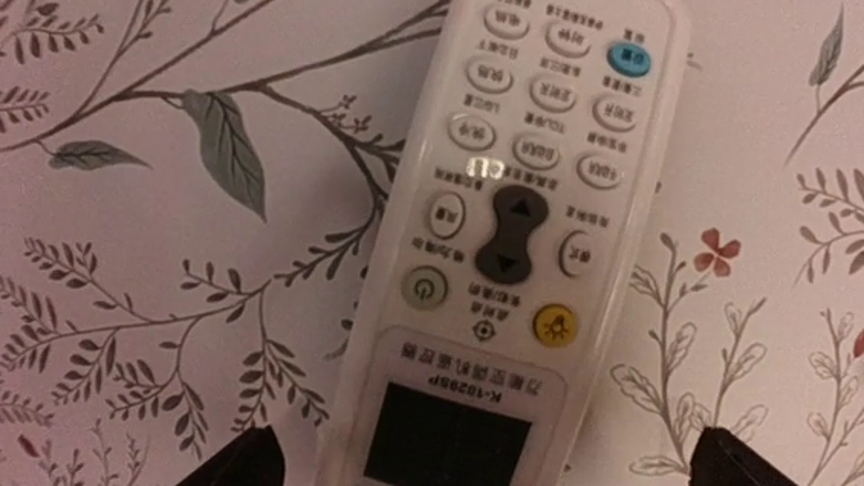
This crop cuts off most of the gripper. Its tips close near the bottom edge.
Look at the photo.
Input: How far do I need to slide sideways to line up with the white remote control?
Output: Right by 4 millimetres
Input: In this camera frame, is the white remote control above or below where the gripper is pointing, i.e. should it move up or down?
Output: Up
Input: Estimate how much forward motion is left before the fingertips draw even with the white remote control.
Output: Roughly 19 millimetres
